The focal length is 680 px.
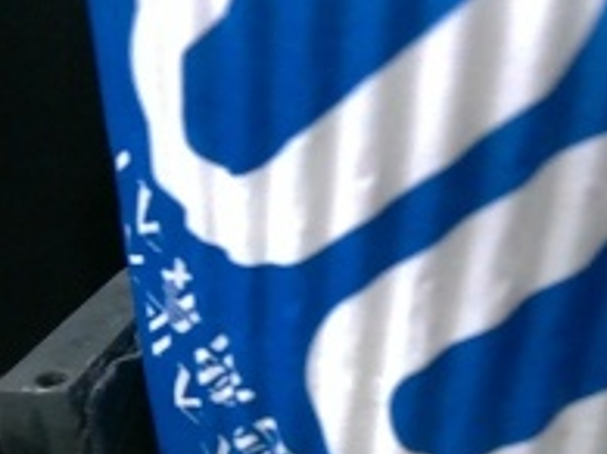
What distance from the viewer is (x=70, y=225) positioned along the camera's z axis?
1.228 metres

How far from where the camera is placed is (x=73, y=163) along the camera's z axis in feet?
3.930

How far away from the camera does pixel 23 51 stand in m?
1.106

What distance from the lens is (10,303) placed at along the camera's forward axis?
1.214 meters
